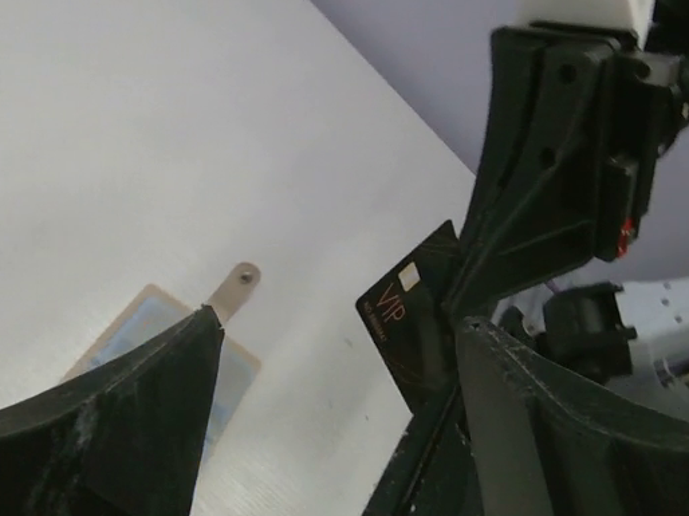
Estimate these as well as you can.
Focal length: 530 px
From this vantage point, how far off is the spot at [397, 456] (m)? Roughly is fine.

0.44 metres

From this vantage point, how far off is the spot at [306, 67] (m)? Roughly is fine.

0.64 metres

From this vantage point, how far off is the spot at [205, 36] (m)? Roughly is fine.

0.57 metres

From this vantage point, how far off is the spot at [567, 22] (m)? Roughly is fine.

0.21 metres

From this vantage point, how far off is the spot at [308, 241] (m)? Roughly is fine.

0.50 metres

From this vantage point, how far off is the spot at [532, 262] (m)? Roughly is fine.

0.24 metres

